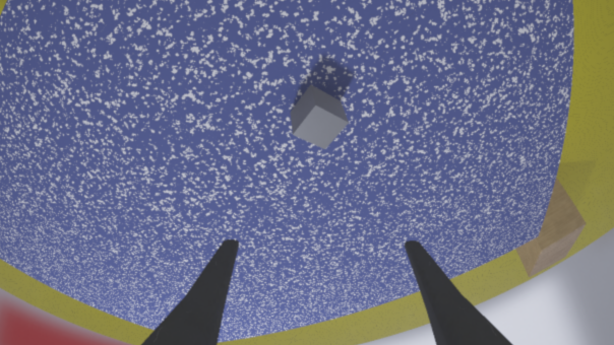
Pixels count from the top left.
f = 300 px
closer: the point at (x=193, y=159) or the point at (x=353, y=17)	The point at (x=353, y=17).
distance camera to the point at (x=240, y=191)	28 cm.
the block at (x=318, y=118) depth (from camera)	19 cm.
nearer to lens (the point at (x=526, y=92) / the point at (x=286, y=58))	The point at (x=286, y=58).
